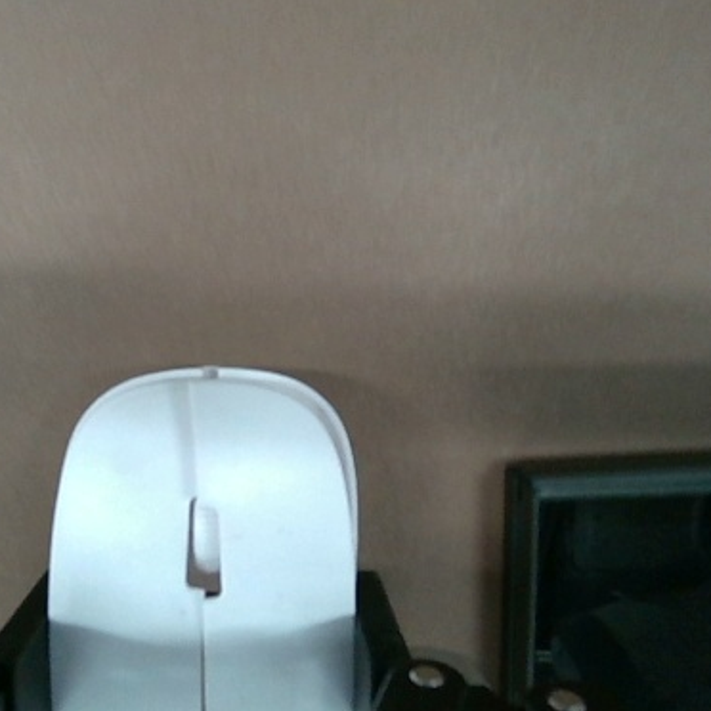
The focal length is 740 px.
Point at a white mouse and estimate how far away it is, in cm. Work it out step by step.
Pixel: (201, 610)
Endpoints: (50, 586), (354, 586)
Size in pixels = 354 − 50 = 304 px
True size ≈ 5.4 cm
Distance from the camera = focal length × true size / size in pixels = 740 × 5.4 / 304 = 13.1 cm
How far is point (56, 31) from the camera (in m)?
0.145
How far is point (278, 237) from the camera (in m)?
0.151
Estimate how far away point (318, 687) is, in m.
0.130
